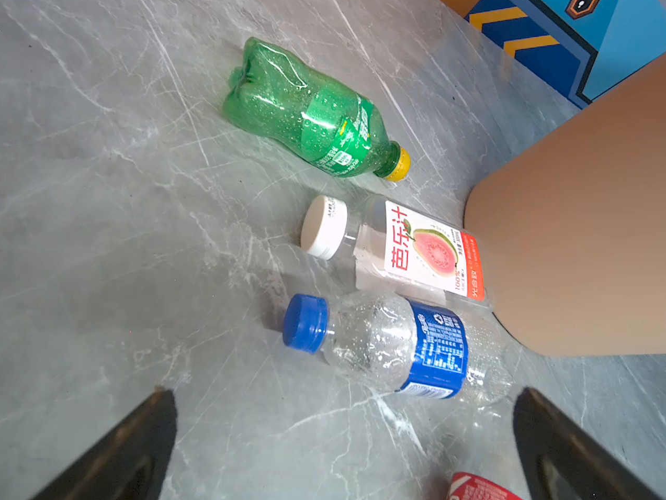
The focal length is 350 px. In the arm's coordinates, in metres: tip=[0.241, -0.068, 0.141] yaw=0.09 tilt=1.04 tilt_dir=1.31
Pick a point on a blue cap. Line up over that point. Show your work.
Blue cap: at (304, 327)
Going straight down, the gripper lands at: (221, 410)
Error right in the picture ≈ 0.031 m
Error up in the picture ≈ 0.038 m
Picture right, in the arm's axes = (cos(yaw), sin(yaw)) = (cos(0.09), sin(0.09)) = (0.996, 0.090)
Picture up, in the arm's axes = (-sin(yaw), cos(yaw)) = (-0.090, 0.996)
Move = error right × picture right + error up × picture up = 0.031 × (0.996, 0.090) + 0.038 × (-0.090, 0.996) = (0.027, 0.041) m
Goal = tip + move = (0.241, -0.068) + (0.027, 0.041) = (0.268, -0.027) m
Length of the move = √(0.027² + 0.041²) = 0.049 m
Lined up before moving (within 0.02 m)? 0.049 ≥ 0.02, so no
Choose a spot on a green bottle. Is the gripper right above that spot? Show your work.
Green bottle: at (287, 102)
Going straight down, the gripper lands at: (221, 410)
Error right in the picture ≈ 0.003 m
Error up in the picture ≈ 0.167 m
Picture right, in the arm's axes = (cos(yaw), sin(yaw)) = (cos(0.09), sin(0.09)) = (0.996, 0.090)
Picture up, in the arm's axes = (-sin(yaw), cos(yaw)) = (-0.090, 0.996)
Move = error right × picture right + error up × picture up = 0.003 × (0.996, 0.090) + 0.167 × (-0.090, 0.996) = (-0.012, 0.167) m
Goal = tip + move = (0.241, -0.068) + (-0.012, 0.167) = (0.229, 0.099) m
Length of the move = √((-0.012)² + 0.167²) = 0.167 m
Lined up (within 0.02 m)? 0.167 ≥ 0.02, so no
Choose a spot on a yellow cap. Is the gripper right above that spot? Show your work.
Yellow cap: at (402, 168)
Going straight down, the gripper lands at: (221, 410)
Error right in the picture ≈ 0.121 m
Error up in the picture ≈ 0.175 m
Picture right, in the arm's axes = (cos(yaw), sin(yaw)) = (cos(0.09), sin(0.09)) = (0.996, 0.090)
Picture up, in the arm's axes = (-sin(yaw), cos(yaw)) = (-0.090, 0.996)
Move = error right × picture right + error up × picture up = 0.121 × (0.996, 0.090) + 0.175 × (-0.090, 0.996) = (0.105, 0.185) m
Goal = tip + move = (0.241, -0.068) + (0.105, 0.185) = (0.346, 0.117) m
Length of the move = √(0.105² + 0.185²) = 0.213 m
Lined up (within 0.02 m)? 0.213 ≥ 0.02, so no
